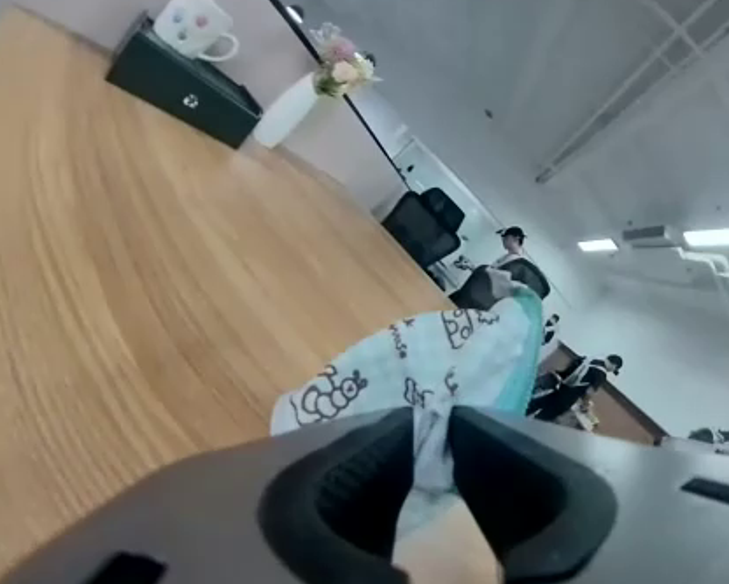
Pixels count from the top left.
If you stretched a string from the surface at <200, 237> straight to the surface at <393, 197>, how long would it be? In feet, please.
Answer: roughly 5.4 ft
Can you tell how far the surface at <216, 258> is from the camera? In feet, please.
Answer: roughly 0.8 ft
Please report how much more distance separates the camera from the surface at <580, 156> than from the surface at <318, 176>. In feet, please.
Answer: roughly 6.2 ft
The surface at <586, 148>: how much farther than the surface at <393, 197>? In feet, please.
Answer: roughly 2.4 ft
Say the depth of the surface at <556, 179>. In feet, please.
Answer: roughly 12.6 ft
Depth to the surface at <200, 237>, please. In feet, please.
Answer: roughly 0.8 ft
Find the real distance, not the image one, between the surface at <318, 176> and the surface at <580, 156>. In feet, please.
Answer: roughly 13.4 ft
